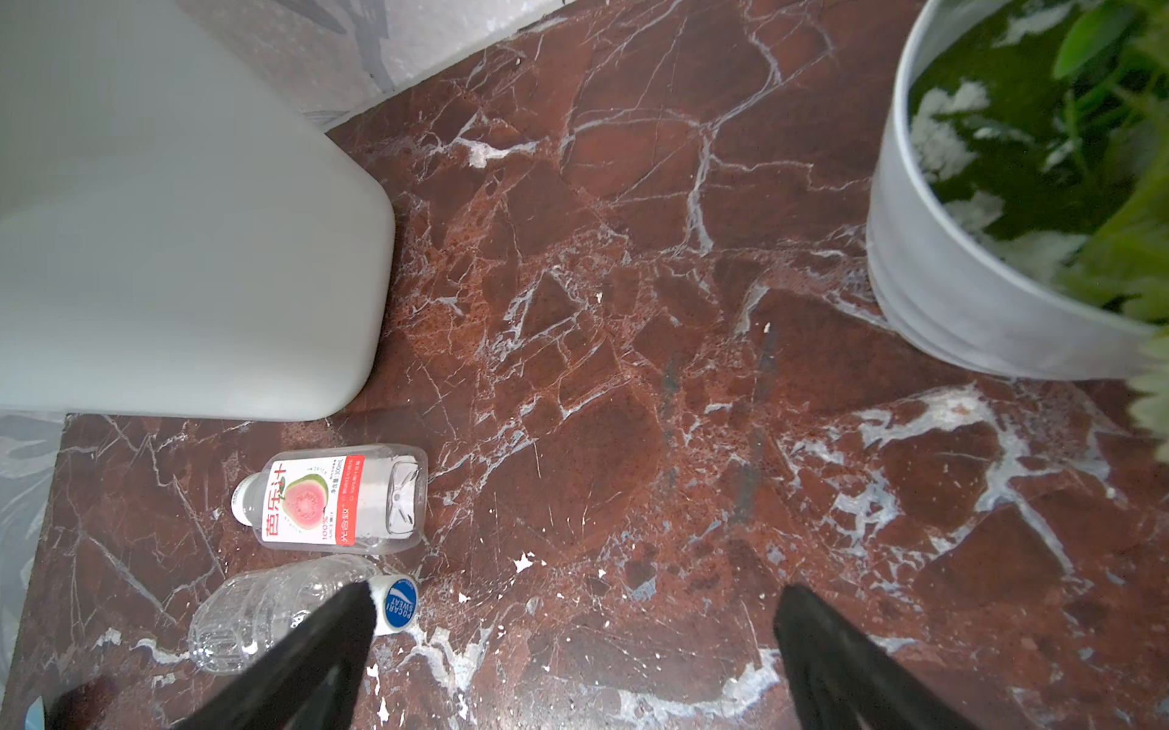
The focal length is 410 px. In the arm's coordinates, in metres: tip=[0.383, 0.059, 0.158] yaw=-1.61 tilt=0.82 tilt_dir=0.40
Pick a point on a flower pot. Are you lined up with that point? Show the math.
Flower pot: at (968, 310)
Spot straight below the gripper: (675, 532)
Gap right in the image ≈ 0.104 m
Gap up in the image ≈ 0.070 m
Image right, in the arm's axes = (cos(yaw), sin(yaw)) = (cos(-1.61), sin(-1.61)) = (-0.039, -0.999)
Image up, in the arm's axes = (-sin(yaw), cos(yaw)) = (0.999, -0.039)
Move = gap right * image right + gap up * image up = 0.104 * (-0.039, -0.999) + 0.070 * (0.999, -0.039) = (0.066, -0.107) m
Target = tip + move = (0.383, 0.059) + (0.066, -0.107) = (0.449, -0.048) m
Distance to move = sqrt(0.066^2 + (-0.107)^2) = 0.126 m
Lined up (within 0.02 m)? 0.126 >= 0.02, so no
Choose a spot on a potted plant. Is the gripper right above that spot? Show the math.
Potted plant: at (1020, 201)
Spot straight below the gripper: (675, 532)
Gap right in the image ≈ 0.122 m
Gap up in the image ≈ 0.101 m
Image right, in the arm's axes = (cos(yaw), sin(yaw)) = (cos(-1.61), sin(-1.61)) = (-0.039, -0.999)
Image up, in the arm's axes = (-sin(yaw), cos(yaw)) = (0.999, -0.039)
Move = gap right * image right + gap up * image up = 0.122 * (-0.039, -0.999) + 0.101 * (0.999, -0.039) = (0.096, -0.126) m
Target = tip + move = (0.383, 0.059) + (0.096, -0.126) = (0.479, -0.067) m
Distance to move = sqrt(0.096^2 + (-0.126)^2) = 0.158 m
Lined up (within 0.02 m)? 0.158 >= 0.02, so no
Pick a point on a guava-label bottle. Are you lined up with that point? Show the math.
Guava-label bottle: at (330, 500)
Spot straight below the gripper: (675, 532)
Gap right in the image ≈ -0.210 m
Gap up in the image ≈ 0.015 m
Image right, in the arm's axes = (cos(yaw), sin(yaw)) = (cos(-1.61), sin(-1.61)) = (-0.039, -0.999)
Image up, in the arm's axes = (-sin(yaw), cos(yaw)) = (0.999, -0.039)
Move = gap right * image right + gap up * image up = -0.210 * (-0.039, -0.999) + 0.015 * (0.999, -0.039) = (0.023, 0.209) m
Target = tip + move = (0.383, 0.059) + (0.023, 0.209) = (0.406, 0.268) m
Distance to move = sqrt(0.023^2 + 0.209^2) = 0.210 m
Lined up (within 0.02 m)? 0.210 >= 0.02, so no
